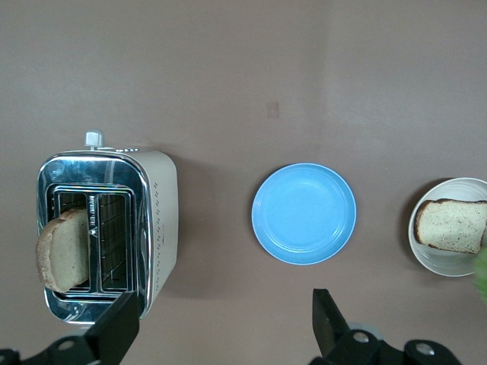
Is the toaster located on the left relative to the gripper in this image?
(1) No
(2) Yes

(2)

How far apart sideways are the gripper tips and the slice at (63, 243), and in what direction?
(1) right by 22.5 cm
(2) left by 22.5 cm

(2)

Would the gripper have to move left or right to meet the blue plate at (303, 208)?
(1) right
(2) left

(1)

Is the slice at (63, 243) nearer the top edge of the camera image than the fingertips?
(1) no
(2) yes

(2)

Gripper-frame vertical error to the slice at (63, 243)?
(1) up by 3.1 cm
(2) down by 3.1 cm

(2)

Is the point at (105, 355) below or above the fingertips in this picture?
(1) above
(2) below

(2)

